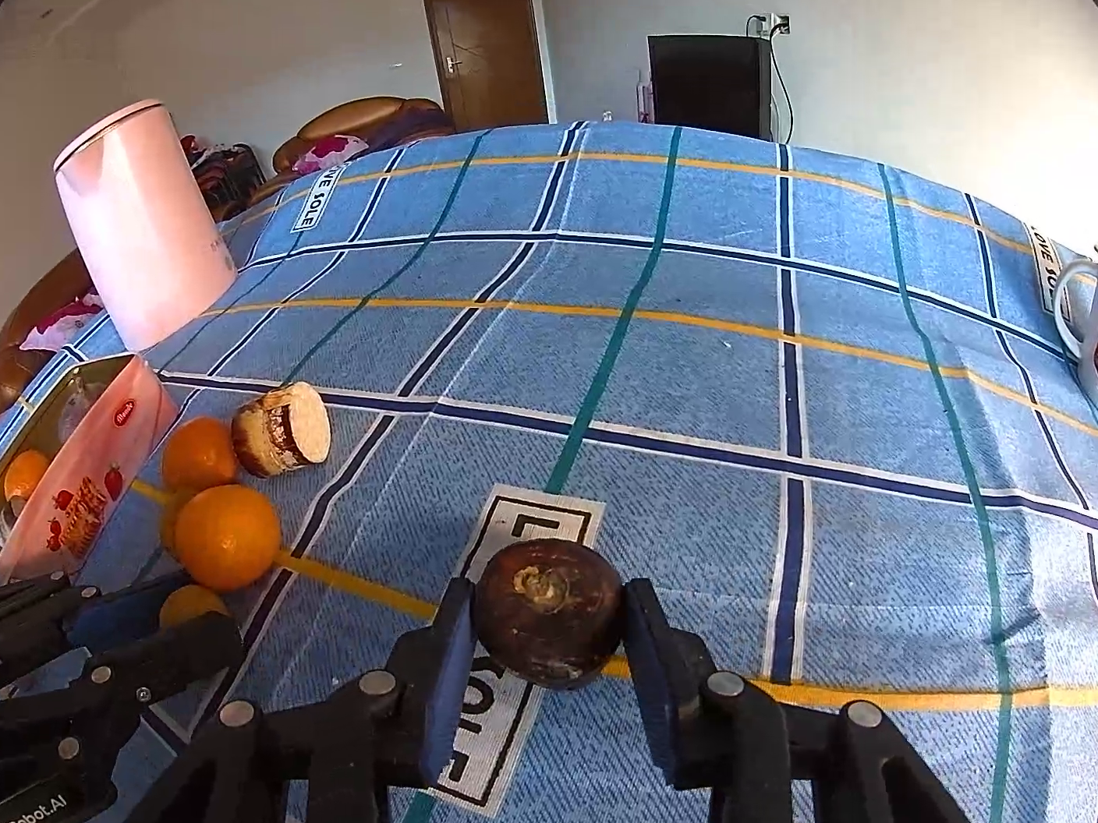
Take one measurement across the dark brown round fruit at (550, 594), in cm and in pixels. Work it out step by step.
True size ≈ 3.6 cm
Edges: (543, 687), (555, 538)
Apparent size = √((555 − 543)² + (687 − 538)²) = 149 px
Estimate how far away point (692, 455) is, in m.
0.157
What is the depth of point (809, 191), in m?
0.239
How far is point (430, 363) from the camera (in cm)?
20.8
